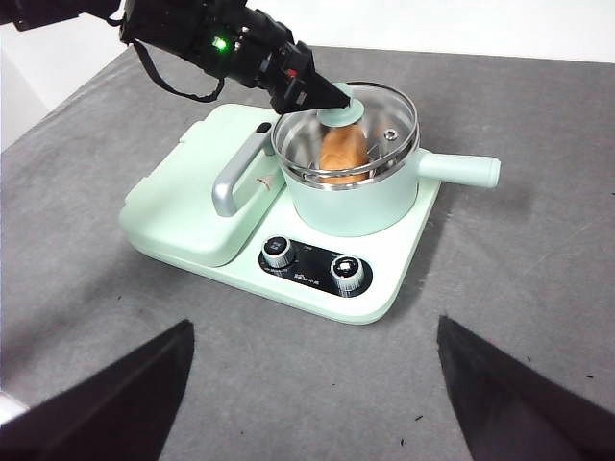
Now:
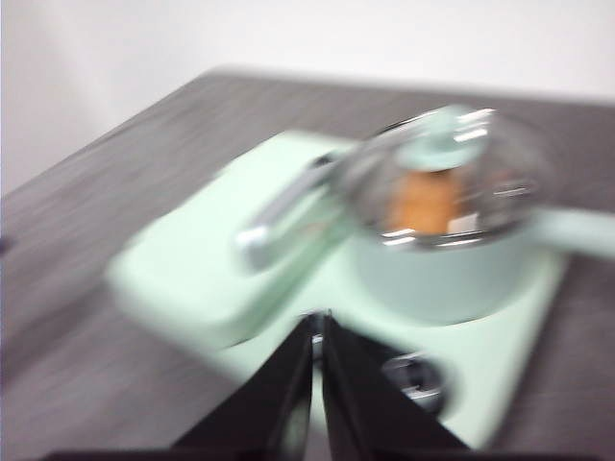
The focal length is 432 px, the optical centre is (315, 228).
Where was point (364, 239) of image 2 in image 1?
[301, 184]
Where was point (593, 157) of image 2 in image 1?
[474, 101]
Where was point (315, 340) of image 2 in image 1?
[275, 256]
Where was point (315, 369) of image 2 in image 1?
[277, 275]
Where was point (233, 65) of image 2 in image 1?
hidden
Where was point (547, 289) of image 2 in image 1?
[428, 205]
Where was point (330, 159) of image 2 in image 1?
[271, 124]
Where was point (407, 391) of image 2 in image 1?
[338, 278]
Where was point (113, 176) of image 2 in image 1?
[78, 147]
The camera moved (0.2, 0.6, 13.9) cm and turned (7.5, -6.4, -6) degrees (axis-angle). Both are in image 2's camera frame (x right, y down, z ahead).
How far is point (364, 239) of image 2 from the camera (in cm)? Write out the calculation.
Match in image 1: (301, 184)
Lens distortion: small
With the camera's turn undone = (301, 184) rotated by (-7.5, 6.4, 6) degrees = (351, 242)
Parallax in x = 351 - 364 = -13 px
Pixels from centre = 351 - 315 = 36 px
Depth = (focal length * move right - pixels from centre * move ahead) / parallax = (432 * 0.2 - 36 * 13.9) / (-13) = (86.4 - 500.4) / (-13) = -414 / (-13) = 31.8 cm
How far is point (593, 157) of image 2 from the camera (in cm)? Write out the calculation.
Match in image 1: (474, 101)
Lens distortion: small
With the camera's turn undone = (474, 101) rotated by (-7.5, 6.4, 6) degrees = (536, 176)
Parallax in x = 536 - 593 = -57 px
Pixels from centre = 536 - 315 = 221 px
Depth = (focal length * move right - pixels from centre * move ahead) / parallax = (432 * 0.2 - 221 * 13.9) / (-57) = (86.4 - 3071.9) / (-57) = -2985.5 / (-57) = 52.4 cm
